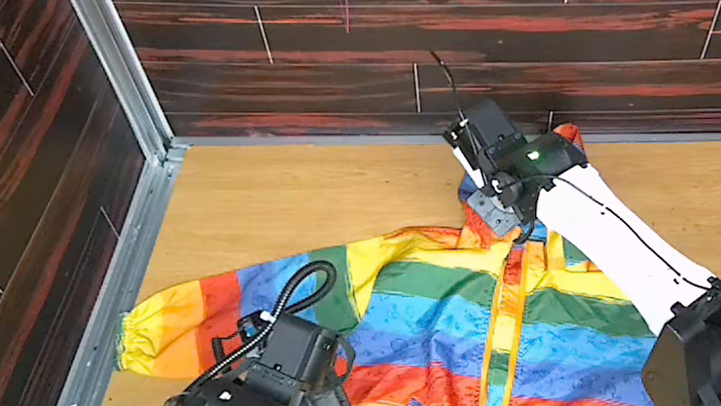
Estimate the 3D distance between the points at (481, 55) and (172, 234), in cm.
55.1
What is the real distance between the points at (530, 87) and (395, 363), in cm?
50.0
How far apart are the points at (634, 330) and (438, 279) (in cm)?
28.3
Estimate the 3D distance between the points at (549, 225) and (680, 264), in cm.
13.6
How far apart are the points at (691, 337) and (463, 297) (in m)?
0.44
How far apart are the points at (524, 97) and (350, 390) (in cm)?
54.1
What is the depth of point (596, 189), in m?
0.70
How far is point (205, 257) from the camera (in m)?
1.07
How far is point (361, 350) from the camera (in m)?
0.98
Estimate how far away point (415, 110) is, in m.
1.20
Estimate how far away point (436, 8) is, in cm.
102.3
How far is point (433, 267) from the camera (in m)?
1.01
